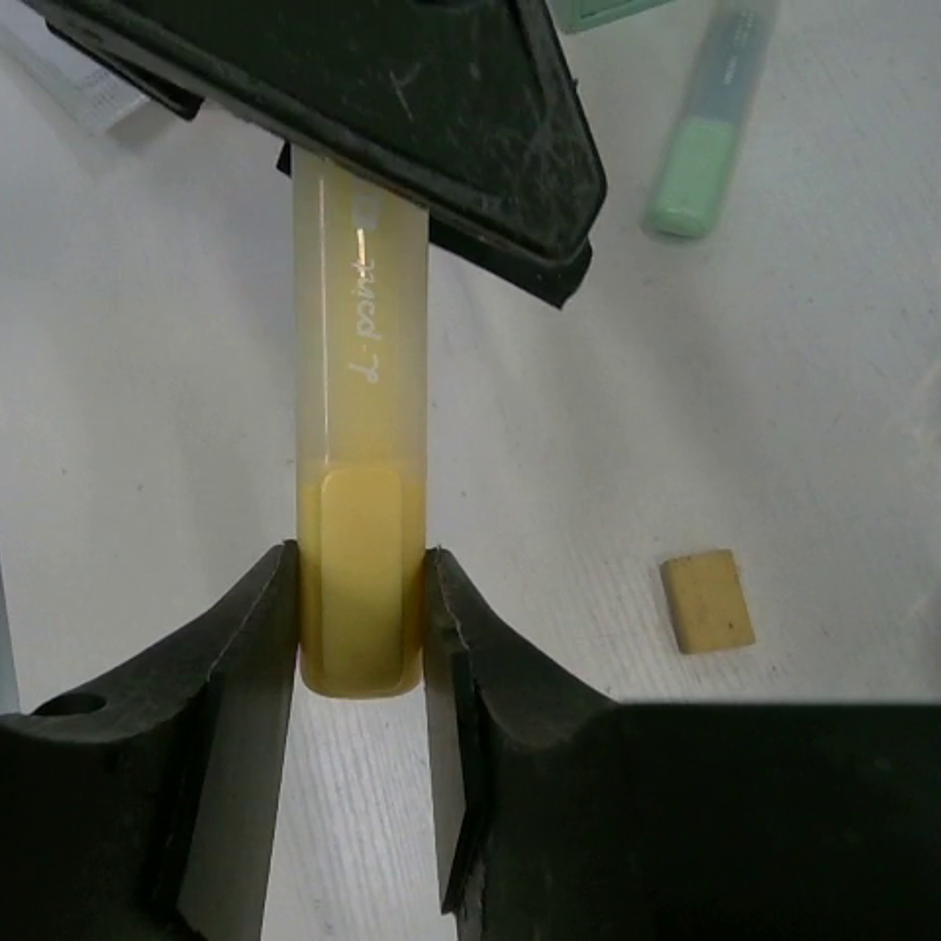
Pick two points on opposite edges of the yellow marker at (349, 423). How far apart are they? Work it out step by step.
True size ~ 2.3 cm
Opposite edges: (297, 424), (427, 423)
Size in the image = sqrt((427 - 297)**2 + (424 - 423)**2) = 130 px
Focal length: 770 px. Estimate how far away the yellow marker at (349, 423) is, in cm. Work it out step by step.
Distance = focal length * true size / size in the image = 770 * 2.3 / 130 = 13.6 cm
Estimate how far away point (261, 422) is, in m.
0.318
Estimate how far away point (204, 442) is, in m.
0.321
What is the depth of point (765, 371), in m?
0.282
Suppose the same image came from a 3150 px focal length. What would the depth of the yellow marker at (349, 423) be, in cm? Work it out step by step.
Distance = focal length * true size / size in the image = 3150 * 2.3 / 130 = 55.7 cm
